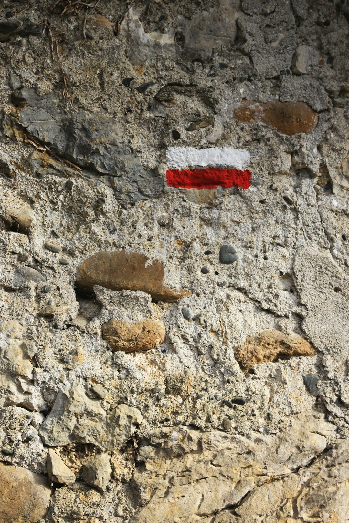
Input: Is distance camera to the white paint stripe seen at (206, 157) smaller than 60 cm? Return a boolean.
Output: False
Input: What's the z-distance of the red paint stripe seen at (208, 178) from the camera in centimetres? Round it.
Output: 105 cm.
Input: The red paint stripe seen at (208, 178) and the white paint stripe seen at (206, 157): distance in centimetres? Round it.
Output: 3 cm.
Input: depth of the yellowish rock seen at (134, 334)
(Unit: centimetres) Round it.
Output: 99 cm.
